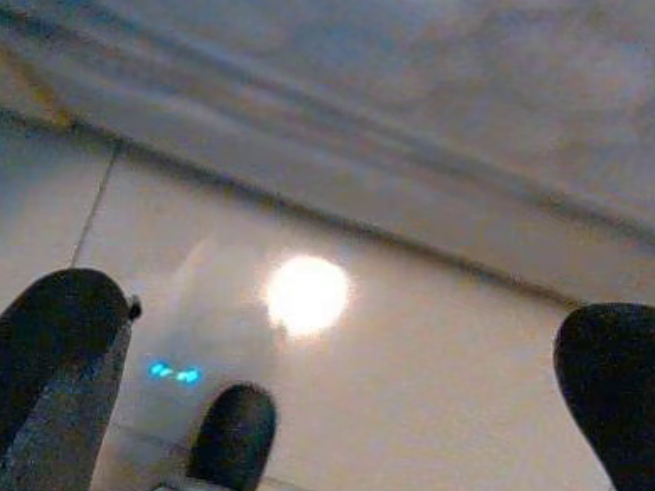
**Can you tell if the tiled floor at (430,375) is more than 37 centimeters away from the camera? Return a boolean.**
True

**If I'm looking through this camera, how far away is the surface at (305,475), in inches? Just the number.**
25.4

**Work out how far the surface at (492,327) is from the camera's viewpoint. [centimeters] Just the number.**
67.1

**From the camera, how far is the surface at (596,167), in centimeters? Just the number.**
34.1

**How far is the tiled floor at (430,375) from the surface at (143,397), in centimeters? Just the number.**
27.3

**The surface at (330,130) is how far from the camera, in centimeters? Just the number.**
41.2

